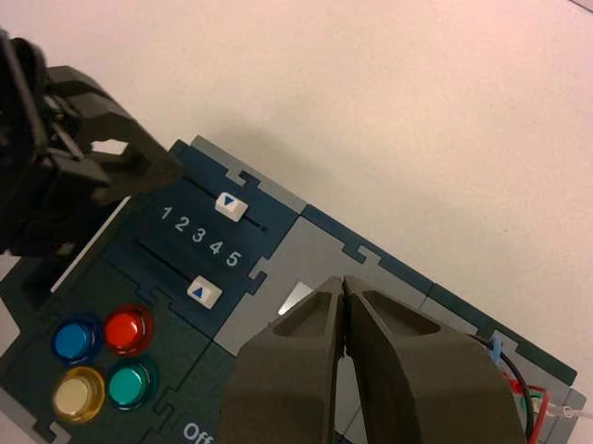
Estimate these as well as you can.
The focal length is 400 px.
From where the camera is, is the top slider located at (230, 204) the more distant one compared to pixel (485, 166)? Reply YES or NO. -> NO
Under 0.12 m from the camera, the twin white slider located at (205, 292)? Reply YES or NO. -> NO
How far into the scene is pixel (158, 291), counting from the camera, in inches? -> 10.4 in
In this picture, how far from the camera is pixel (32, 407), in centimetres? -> 25.2 cm
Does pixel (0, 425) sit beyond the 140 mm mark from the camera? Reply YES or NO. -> YES
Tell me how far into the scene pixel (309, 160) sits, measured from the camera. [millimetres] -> 371 mm
